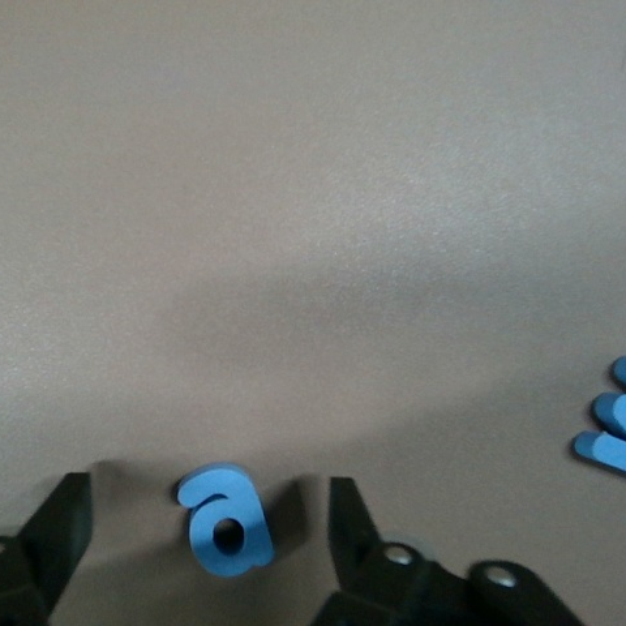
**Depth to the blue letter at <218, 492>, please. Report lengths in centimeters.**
From where the picture was taken, the blue letter at <218, 492> is about 15.4cm away.

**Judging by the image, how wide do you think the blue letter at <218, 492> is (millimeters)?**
The blue letter at <218, 492> measures 23mm across.

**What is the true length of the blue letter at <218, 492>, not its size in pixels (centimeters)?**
The physical length of the blue letter at <218, 492> comes to roughly 3.4cm.

